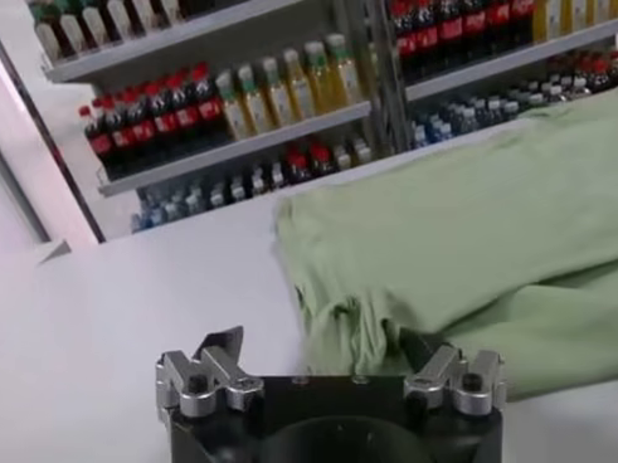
Prompt: closer to camera: the spot at column 131, row 94 or the spot at column 137, row 59? Answer in JSON.
Response: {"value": "spot at column 131, row 94"}

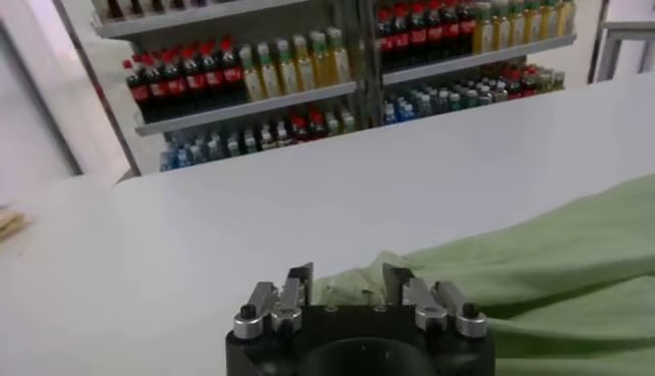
Prompt: closer to camera: the spot at column 536, row 262 or the spot at column 551, row 78? Answer in JSON.
Response: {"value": "spot at column 536, row 262"}

